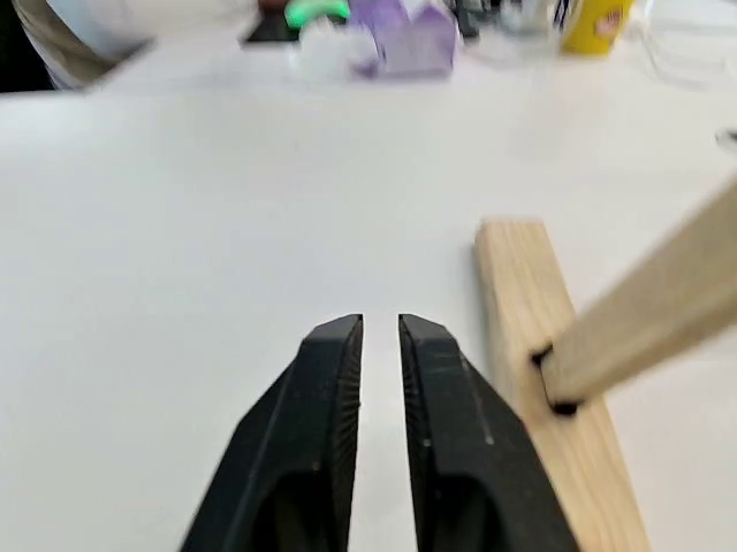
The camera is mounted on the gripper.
closer to camera: the point at (616,335) or the point at (519,380)? -> point at (616,335)
I'd like the distance from the camera to the point at (495,411). Report lengths in cm. Leave out the unit. -> 6
How far into the scene is the point at (607,335), counting from the camera? Report lengths in cm. Leave out the unit. -> 10
How far into the scene is the point at (709,274), counting from the camera? Report lengths in cm. Leave out the unit. -> 7
Depth of the point at (533,401) from the viewer? Report lengths in cm. Leave out the unit. -> 13
From the camera, how far is the point at (653,308)? Report lengths in cm. Leave out the unit. -> 9
